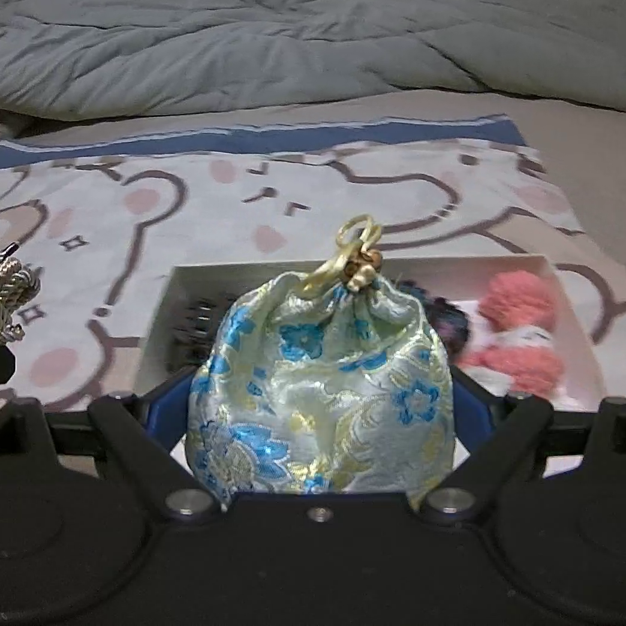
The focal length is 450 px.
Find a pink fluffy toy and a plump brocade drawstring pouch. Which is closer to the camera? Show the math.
Pink fluffy toy: pixel (518, 305), depth ≈ 31.4 cm
Plump brocade drawstring pouch: pixel (322, 386), depth ≈ 11.6 cm
Depths: 11.6 < 31.4
Answer: plump brocade drawstring pouch
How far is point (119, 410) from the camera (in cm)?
8.1
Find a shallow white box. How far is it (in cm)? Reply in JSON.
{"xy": [452, 277], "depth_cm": 36.4}
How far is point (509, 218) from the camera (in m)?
0.44
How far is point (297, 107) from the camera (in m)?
0.69
